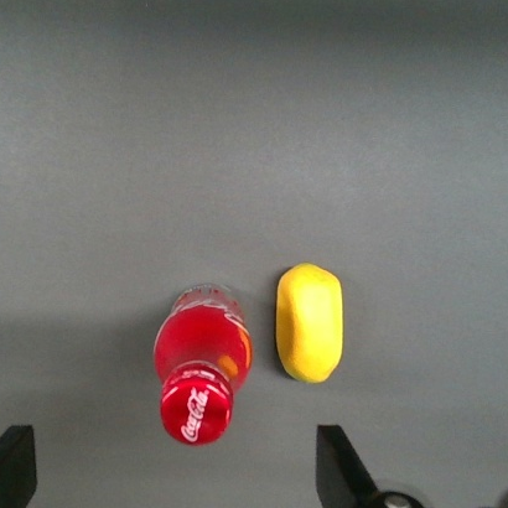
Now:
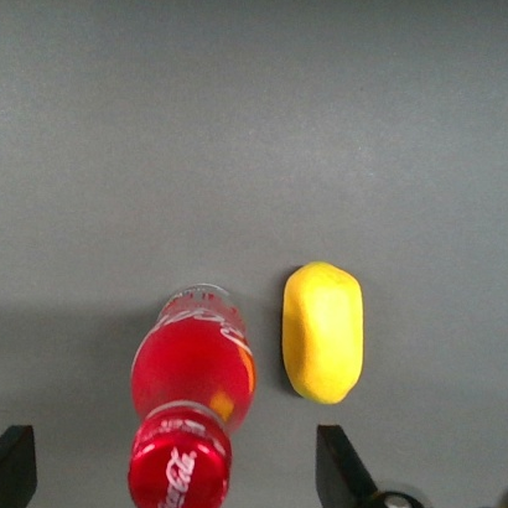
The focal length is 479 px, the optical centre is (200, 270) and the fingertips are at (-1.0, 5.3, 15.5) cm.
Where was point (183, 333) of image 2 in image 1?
[195, 316]
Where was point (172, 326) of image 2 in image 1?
[186, 311]
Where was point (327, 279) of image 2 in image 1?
[313, 277]
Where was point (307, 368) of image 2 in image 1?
[296, 352]
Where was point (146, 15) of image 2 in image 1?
[162, 56]
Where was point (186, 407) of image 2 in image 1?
[200, 363]
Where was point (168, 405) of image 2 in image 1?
[187, 363]
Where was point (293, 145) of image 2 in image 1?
[285, 165]
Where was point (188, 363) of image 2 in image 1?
[200, 337]
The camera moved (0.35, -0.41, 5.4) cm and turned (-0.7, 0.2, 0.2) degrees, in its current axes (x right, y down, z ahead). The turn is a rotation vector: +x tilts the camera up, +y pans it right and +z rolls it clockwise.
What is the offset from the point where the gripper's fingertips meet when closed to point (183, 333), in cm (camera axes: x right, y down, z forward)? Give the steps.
Match in image 1: (195, 316)
Lens distortion: small
Corrected for the turn = (195, 316) rotated by (0.7, -0.2, -0.2) degrees = (193, 310)
Shift in y = 310 − 333 = -23 px
Pixels from centre = 310 − 270 = 40 px
Depth = (focal length × move down − pixels from centre × move ahead) ÷ shift = (479 × (-0.41) − 40 × 5.4) ÷ (-23) = (-196.39 − 216) ÷ (-23) = -412.39 ÷ (-23) = 17.9 cm
Right of the camera = (x − centre x) × depth ÷ focal length = (183 − 200) × 17.9 ÷ 479 = -0.6 cm
Down from the camera = (y − centre y) × depth ÷ focal length = (333 − 270) × 17.9 ÷ 479 = 2.4 cm
Offset = (right, down, depth) − fingertips = (-0.6, 2.4, 17.9) − (-1.0, 5.3, 15.5) = (0.4, -2.9, 2.4) cm
Between the fingers? no
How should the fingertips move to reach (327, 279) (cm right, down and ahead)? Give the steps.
Match in image 1: (313, 277)
Lens distortion: small
Corrected for the turn = (313, 277) rotated by (0.7, -0.2, -0.2) degrees = (311, 271)
Shift in x = 311 − 327 = -16 px
Pixels from centre = 311 − 200 = 111 px
Depth = (focal length × move right − pixels from centre × move ahead) ÷ shift = (479 × 0.35 − 111 × 5.4) ÷ (-16) = (167.65 − 599.4) ÷ (-16) = -431.75 ÷ (-16) = 27.0 cm
Right of the camera = (x − centre x) × depth ÷ focal length = (327 − 200) × 27.0 ÷ 479 = 7.2 cm
Down from the camera = (y − centre y) × depth ÷ focal length = (279 − 270) × 27.0 ÷ 479 = 0.5 cm
Offset = (right, down, depth) − fingertips = (7.2, 0.5, 27.0) − (-1.0, 5.3, 15.5) = (8.2, -4.8, 11.5) cm
Between the fingers? no
